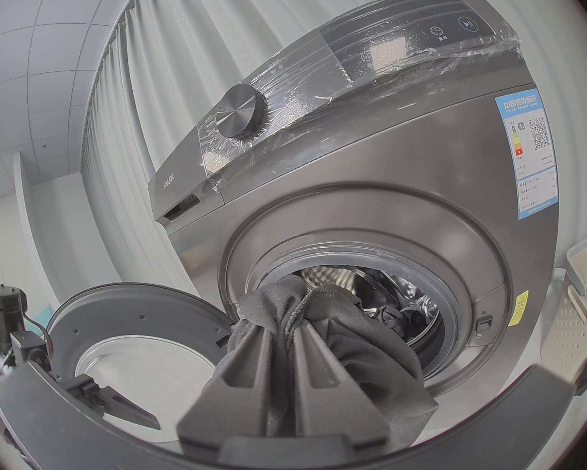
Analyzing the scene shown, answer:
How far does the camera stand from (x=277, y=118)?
0.497 feet

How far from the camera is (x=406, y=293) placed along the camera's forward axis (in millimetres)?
488

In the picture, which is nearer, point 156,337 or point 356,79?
point 356,79

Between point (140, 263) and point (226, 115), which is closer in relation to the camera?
point (226, 115)

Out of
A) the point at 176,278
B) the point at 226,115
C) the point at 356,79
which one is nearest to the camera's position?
the point at 356,79

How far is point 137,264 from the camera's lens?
1666mm

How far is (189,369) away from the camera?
0.834ft

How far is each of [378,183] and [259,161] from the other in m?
0.120

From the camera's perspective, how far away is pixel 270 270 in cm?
24.9

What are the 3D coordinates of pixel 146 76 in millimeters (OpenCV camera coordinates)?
(-882, -959, 653)

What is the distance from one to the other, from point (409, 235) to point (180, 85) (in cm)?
105.8

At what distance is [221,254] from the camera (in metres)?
0.276

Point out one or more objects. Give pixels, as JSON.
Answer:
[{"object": "garment", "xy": [334, 346]}]

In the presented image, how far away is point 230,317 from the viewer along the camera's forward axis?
1.079 feet

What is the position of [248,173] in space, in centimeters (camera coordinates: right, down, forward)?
(-5.0, -6.8, 19.3)

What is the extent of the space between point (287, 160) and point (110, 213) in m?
2.783

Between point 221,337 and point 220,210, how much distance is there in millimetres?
229

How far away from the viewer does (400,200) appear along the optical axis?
0.155m
